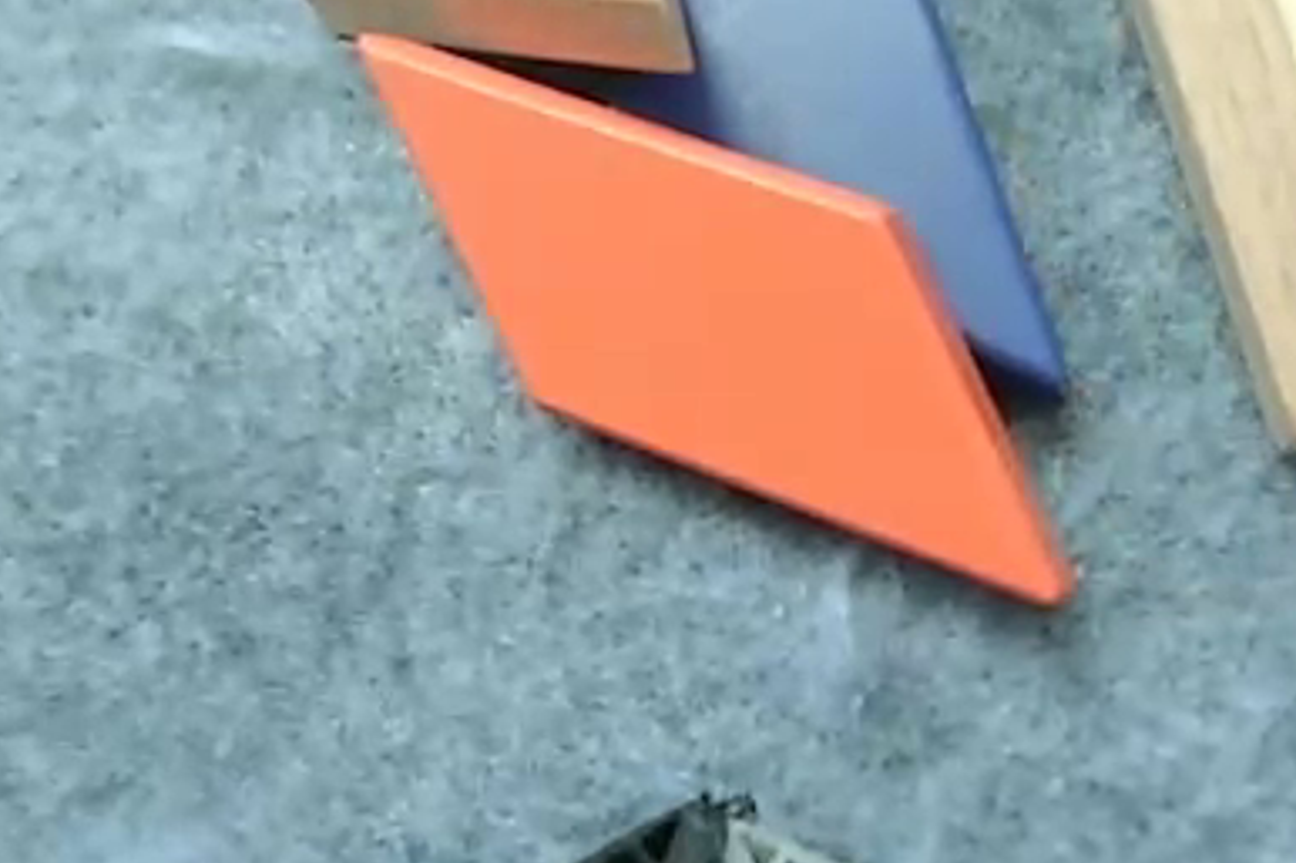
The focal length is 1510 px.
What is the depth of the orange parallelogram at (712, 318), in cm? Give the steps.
True span ≈ 2.4 cm
Opposite edges: (661, 452), (772, 167)
Span in pixels = √((772 - 661)² + (452 - 167)²) = 306 px
Depth = focal length × true span / span in pixels = 1510 × 2.4 / 306 = 11.8 cm
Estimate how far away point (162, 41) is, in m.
0.144
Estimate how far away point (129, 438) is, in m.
0.142
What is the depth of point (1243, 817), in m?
0.124
